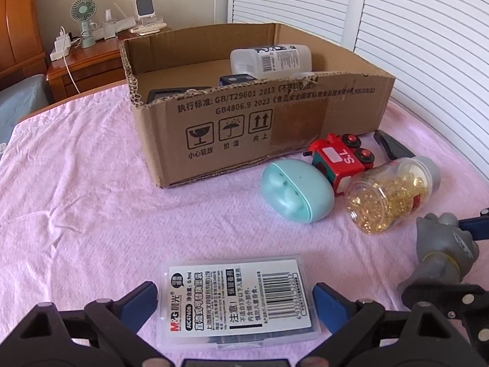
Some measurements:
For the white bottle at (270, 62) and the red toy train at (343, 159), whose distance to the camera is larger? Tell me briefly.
Farther: the white bottle
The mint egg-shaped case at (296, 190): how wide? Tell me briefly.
Maybe 58 mm.
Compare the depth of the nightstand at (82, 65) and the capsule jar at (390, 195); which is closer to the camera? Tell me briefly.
Looks like the capsule jar.
